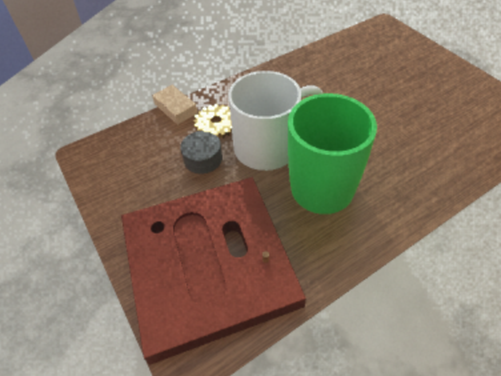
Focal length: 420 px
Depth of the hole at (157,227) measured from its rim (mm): 15
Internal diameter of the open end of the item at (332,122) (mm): 73
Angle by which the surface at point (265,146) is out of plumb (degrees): 0
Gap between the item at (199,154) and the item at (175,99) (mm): 46
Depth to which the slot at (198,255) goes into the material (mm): 5
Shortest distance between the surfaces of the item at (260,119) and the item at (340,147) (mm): 10
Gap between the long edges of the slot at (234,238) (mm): 18
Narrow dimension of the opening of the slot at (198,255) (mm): 33
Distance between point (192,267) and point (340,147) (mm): 198
